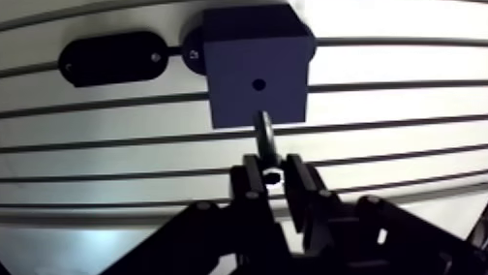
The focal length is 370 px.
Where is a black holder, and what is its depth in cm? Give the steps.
Position in the image: (112, 57)
Edge pixels: (111, 34), (116, 83)
Size in pixels = sqrt((116 - 111)**2 + (83 - 34)**2) = 49 px
True size ~ 4.4 cm
Distance = focal length * true size / size in pixels = 370 * 4.4 / 49 = 33.2 cm
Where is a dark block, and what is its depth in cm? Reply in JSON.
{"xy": [258, 63], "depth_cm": 25.6}
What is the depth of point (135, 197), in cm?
44.4
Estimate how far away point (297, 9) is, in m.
0.300
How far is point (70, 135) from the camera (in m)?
0.386
